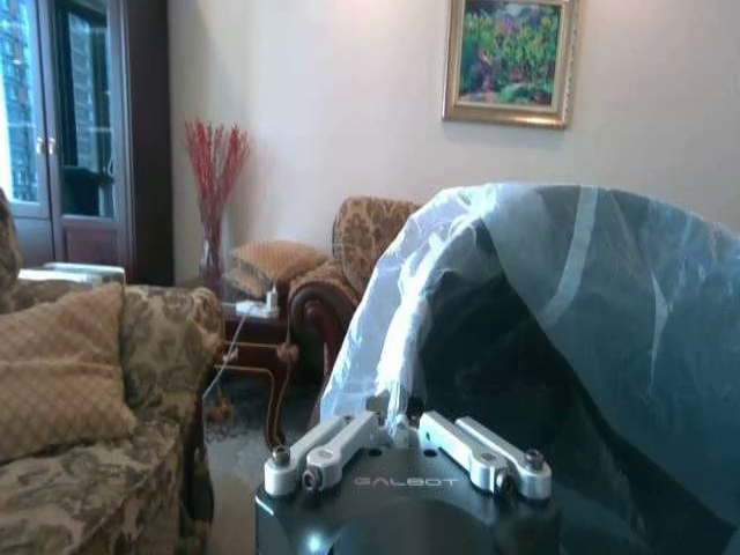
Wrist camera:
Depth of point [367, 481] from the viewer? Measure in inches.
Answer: The camera is 5.2 inches from point [367, 481].
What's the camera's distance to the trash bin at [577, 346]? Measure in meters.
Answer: Around 0.211 meters.
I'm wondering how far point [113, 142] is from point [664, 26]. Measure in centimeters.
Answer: About 332.1 centimeters apart.
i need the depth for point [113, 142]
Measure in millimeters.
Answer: Approximately 2067 millimeters.
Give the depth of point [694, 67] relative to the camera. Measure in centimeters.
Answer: It's 234.4 centimeters away.
